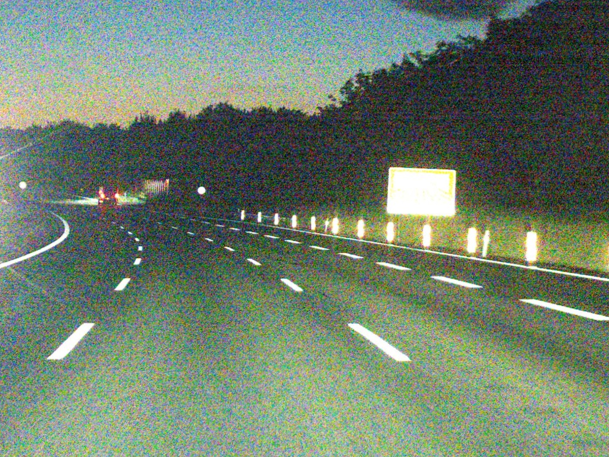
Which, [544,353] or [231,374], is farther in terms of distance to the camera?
[544,353]

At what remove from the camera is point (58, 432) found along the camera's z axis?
12737 millimetres

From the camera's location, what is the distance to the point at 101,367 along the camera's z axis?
17.9m

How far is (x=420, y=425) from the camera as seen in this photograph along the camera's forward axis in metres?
13.5

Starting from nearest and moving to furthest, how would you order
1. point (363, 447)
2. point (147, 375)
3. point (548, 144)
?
point (363, 447) → point (147, 375) → point (548, 144)

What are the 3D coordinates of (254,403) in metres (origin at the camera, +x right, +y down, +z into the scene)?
(-0.41, 1.43, 14.81)

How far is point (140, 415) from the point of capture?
13.8 m

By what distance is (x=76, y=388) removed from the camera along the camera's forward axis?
1572 centimetres

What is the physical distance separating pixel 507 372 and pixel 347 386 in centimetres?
238

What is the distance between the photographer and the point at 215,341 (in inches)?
855

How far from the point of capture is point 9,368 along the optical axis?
57.9 ft

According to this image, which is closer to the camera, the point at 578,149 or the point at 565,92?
the point at 578,149

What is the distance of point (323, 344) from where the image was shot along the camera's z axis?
842 inches

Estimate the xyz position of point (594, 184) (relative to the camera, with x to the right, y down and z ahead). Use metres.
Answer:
(10.84, -1.64, 67.45)

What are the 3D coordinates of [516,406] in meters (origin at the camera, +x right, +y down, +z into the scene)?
(1.74, 1.45, 14.76)

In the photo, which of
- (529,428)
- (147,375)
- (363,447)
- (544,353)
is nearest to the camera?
(363,447)

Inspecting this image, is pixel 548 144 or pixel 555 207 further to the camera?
pixel 548 144

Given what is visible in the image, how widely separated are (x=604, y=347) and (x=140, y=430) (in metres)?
9.47

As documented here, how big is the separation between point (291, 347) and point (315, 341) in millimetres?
1042

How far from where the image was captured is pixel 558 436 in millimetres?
12724

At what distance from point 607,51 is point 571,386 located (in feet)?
212

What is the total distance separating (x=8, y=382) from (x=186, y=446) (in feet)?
15.5

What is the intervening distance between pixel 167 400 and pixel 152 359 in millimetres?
3976
